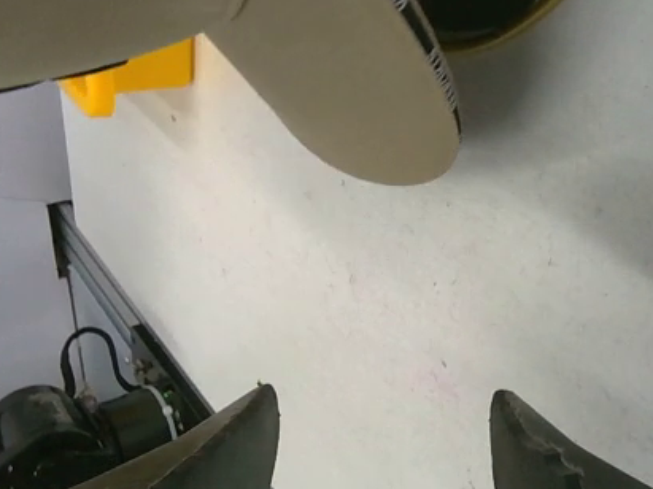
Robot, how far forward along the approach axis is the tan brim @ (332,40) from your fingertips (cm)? 5.7
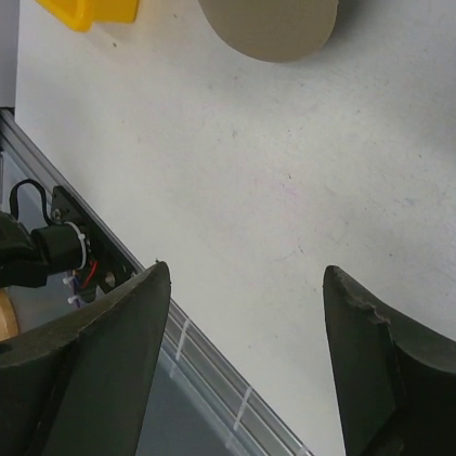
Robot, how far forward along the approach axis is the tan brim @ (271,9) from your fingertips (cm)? 16.2
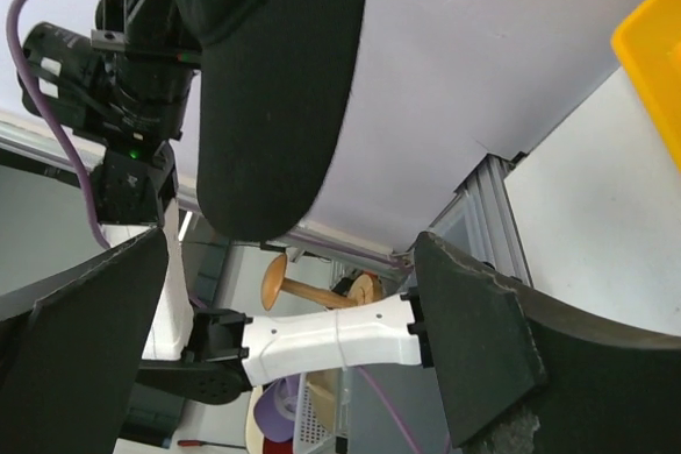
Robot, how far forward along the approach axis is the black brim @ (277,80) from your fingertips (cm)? 1.0
